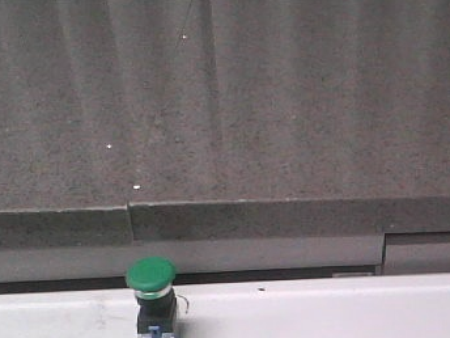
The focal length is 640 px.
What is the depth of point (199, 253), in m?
0.60
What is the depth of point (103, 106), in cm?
72.0
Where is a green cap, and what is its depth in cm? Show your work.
Location: (151, 274)
Opposite edges: (126, 274), (174, 274)
Size in pixels = 174 - 126 = 48 px
Physical size: about 3.9 cm
Distance = focal length * physical size / size in pixels = 640 * 3.9 / 48 = 52.0 cm
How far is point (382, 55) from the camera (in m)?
0.86
